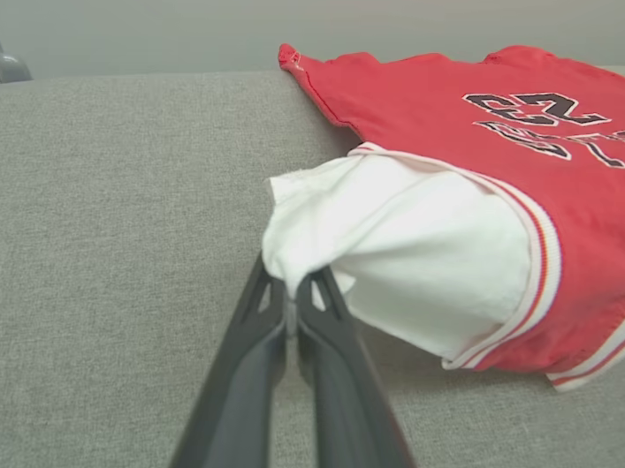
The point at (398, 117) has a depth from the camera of 30.9 cm.
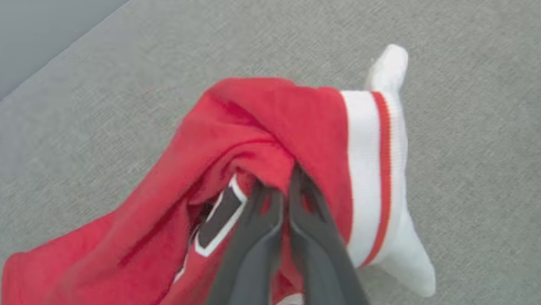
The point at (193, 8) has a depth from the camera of 31.9 cm.
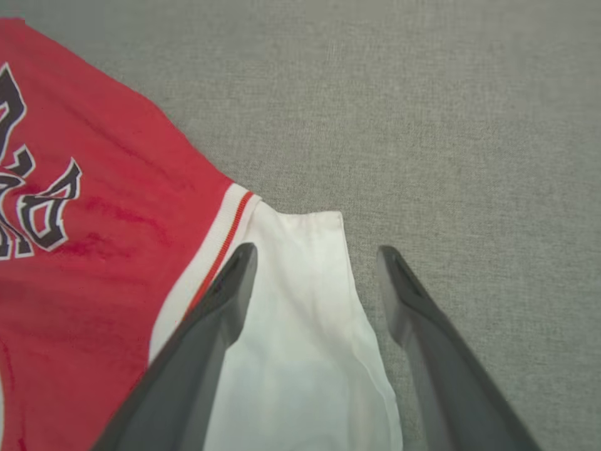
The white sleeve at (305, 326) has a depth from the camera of 14.5 cm.
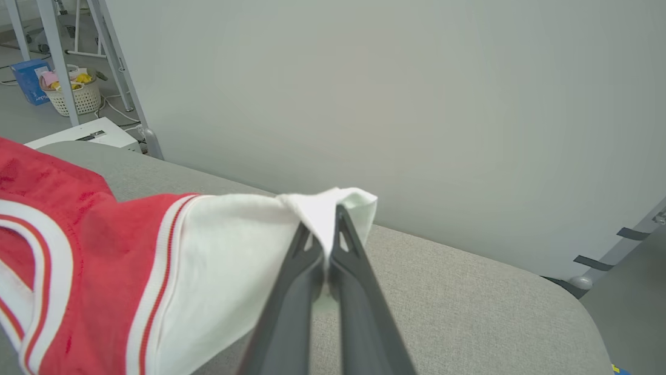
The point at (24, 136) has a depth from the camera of 122.8 cm.
